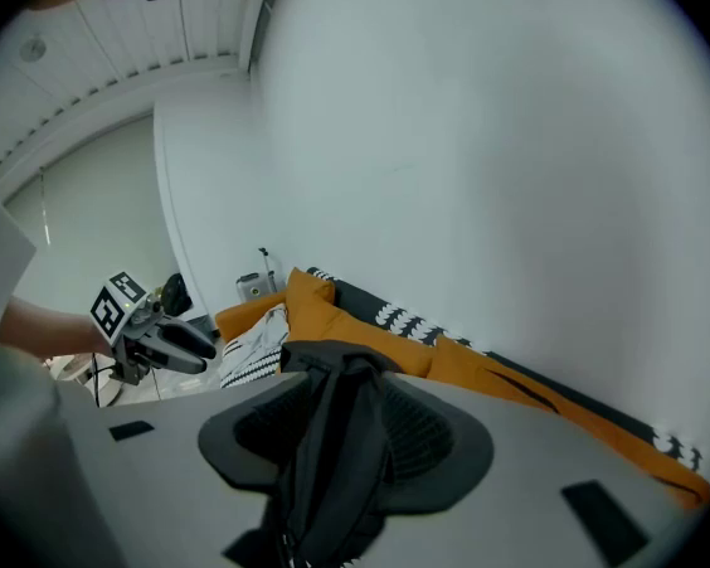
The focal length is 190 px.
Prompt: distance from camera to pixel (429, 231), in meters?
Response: Pixel (429, 231) has a depth from the camera of 0.435 meters.

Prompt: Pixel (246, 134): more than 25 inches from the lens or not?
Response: yes

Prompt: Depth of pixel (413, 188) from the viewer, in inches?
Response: From where the picture was taken, pixel (413, 188) is about 17.0 inches away.

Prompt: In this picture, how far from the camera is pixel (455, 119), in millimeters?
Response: From the lens, pixel (455, 119) is about 278 millimeters away.

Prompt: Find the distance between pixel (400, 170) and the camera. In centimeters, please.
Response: Relative to the camera, pixel (400, 170) sits at a depth of 44.2 centimeters.

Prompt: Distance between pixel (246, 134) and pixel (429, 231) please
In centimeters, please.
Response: The straight-line distance between pixel (246, 134) and pixel (429, 231) is 229.5 centimeters.

